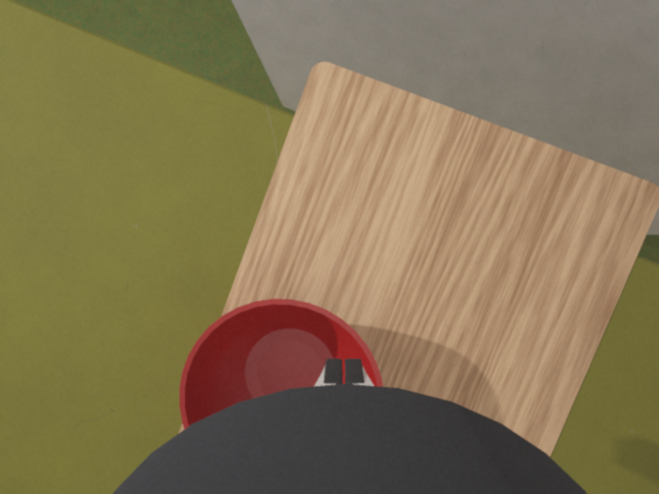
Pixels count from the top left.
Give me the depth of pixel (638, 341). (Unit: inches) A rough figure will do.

about 9 inches

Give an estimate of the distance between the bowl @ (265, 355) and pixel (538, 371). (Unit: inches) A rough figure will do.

about 7 inches

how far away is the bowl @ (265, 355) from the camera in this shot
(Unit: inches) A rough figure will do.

about 9 inches

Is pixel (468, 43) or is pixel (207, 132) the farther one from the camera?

pixel (468, 43)

